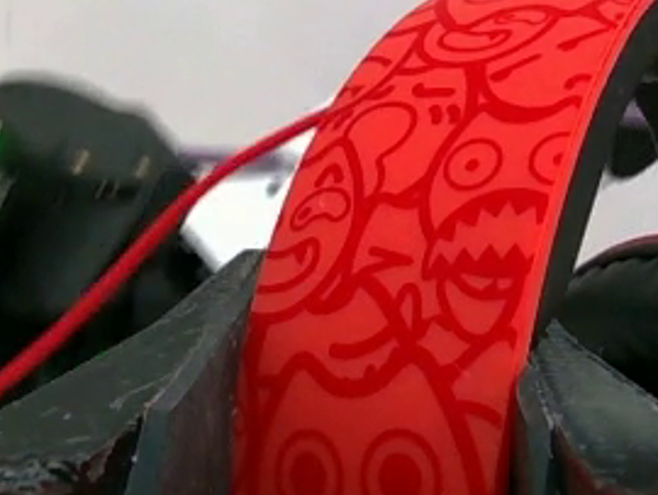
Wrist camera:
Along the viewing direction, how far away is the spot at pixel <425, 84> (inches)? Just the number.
4.5
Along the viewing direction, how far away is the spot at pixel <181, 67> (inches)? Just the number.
34.1
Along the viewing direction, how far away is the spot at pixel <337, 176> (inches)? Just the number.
4.4
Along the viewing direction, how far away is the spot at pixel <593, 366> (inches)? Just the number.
3.8
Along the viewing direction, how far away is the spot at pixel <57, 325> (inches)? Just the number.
11.7
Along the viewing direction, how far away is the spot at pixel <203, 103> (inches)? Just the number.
34.8
